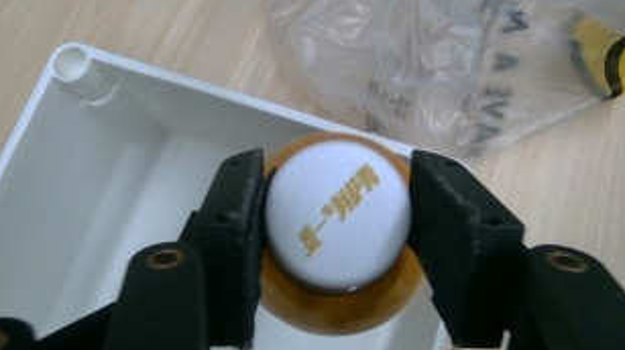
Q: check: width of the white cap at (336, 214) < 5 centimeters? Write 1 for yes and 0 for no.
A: 1
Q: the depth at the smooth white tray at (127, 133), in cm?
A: 25.5 centimeters
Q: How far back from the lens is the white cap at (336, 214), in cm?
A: 8.9 centimeters
